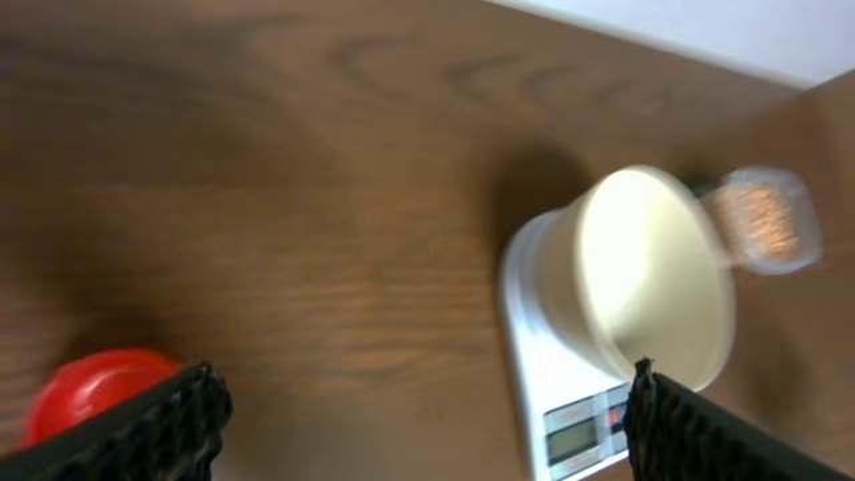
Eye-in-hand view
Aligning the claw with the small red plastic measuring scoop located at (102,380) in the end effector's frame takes 15.8 centimetres left and 7.9 centimetres down.
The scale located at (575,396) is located 31.0 centimetres from the end effector's fingertips.
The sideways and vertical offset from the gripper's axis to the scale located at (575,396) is 12.1 centimetres right and 20.5 centimetres down.
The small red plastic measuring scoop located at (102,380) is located 19.6 centimetres from the end effector's fingertips.
